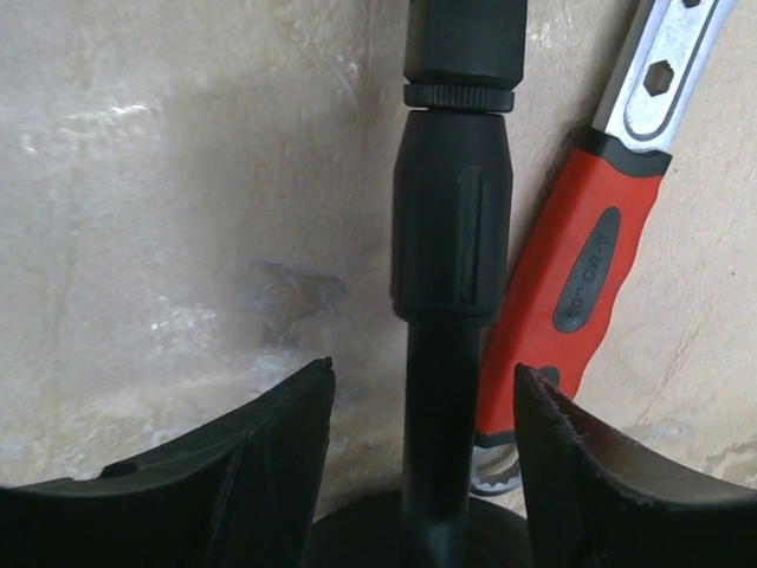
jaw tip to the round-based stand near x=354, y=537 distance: 7.1 centimeters
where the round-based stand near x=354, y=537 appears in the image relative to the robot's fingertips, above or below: below
